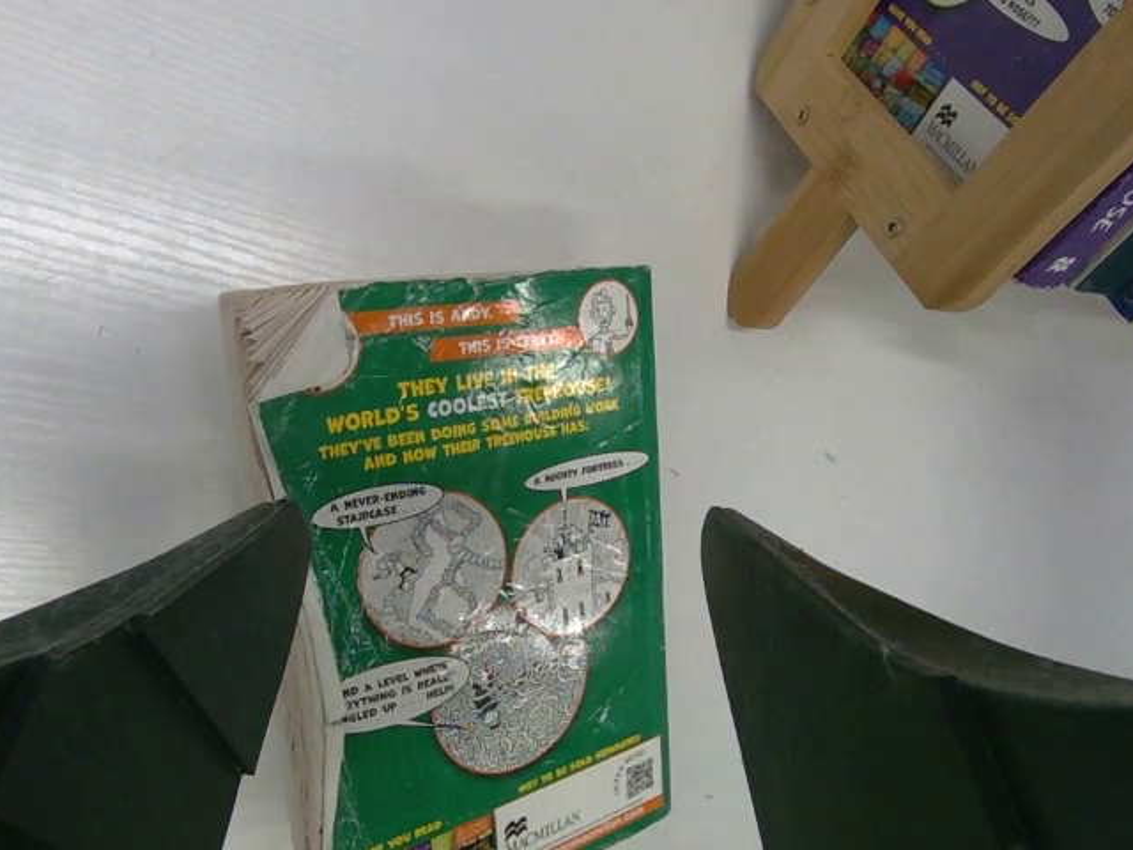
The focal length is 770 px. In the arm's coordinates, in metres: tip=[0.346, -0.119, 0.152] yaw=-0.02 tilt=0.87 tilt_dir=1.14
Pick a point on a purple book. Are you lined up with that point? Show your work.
Purple book: pixel (1096, 231)
Spot straight below the gripper: (409, 470)
Offset right in the picture ≈ 0.204 m
Offset up in the picture ≈ 0.069 m
Picture right, in the arm's axes = (cos(yaw), sin(yaw)) = (cos(-0.02), sin(-0.02)) = (1.000, -0.020)
Picture up, in the arm's axes = (-sin(yaw), cos(yaw)) = (0.020, 1.000)
Move = offset right × picture right + offset up × picture up = 0.204 × (1.000, -0.020) + 0.069 × (0.020, 1.000) = (0.205, 0.065) m
Goal = tip + move = (0.346, -0.119) + (0.205, 0.065) = (0.551, -0.054) m
Length of the move = √(0.205² + 0.065²) = 0.215 m
Lined up (within 0.02 m)? 0.215 ≥ 0.02, so no
